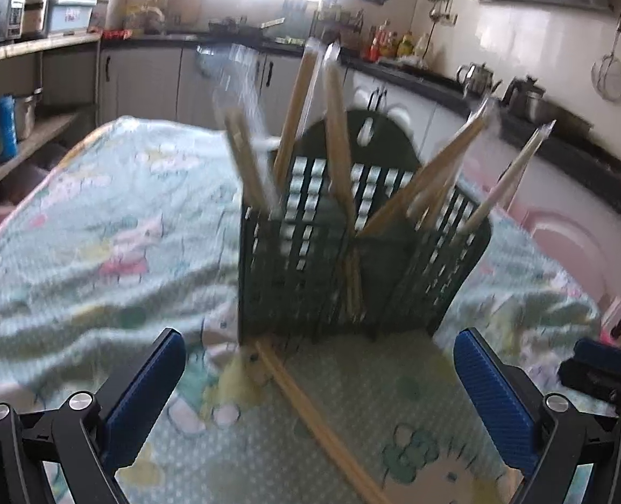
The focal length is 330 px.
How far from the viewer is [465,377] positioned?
0.323 feet

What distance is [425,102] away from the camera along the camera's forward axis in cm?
90.5

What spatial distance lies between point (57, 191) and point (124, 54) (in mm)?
1335

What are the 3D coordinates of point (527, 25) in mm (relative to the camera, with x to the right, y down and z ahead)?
(932, -973, 948)

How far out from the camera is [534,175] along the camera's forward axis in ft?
1.783

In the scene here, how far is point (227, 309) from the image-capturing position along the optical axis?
258mm

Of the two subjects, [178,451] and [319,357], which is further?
[319,357]

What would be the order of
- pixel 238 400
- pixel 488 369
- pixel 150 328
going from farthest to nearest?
pixel 150 328 → pixel 238 400 → pixel 488 369

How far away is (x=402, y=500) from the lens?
154 millimetres

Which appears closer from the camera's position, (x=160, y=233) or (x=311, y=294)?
(x=311, y=294)

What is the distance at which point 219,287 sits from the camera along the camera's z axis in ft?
0.909

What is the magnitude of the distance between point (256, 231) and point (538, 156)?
617 millimetres

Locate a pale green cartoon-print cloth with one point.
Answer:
(76,250)

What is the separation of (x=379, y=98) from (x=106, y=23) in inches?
61.03

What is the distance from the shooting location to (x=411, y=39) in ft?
5.444

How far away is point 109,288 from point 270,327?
0.142 m

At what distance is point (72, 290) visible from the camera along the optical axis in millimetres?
227

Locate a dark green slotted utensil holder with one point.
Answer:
[345,271]

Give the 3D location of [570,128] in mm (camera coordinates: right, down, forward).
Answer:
(793, -372, 728)
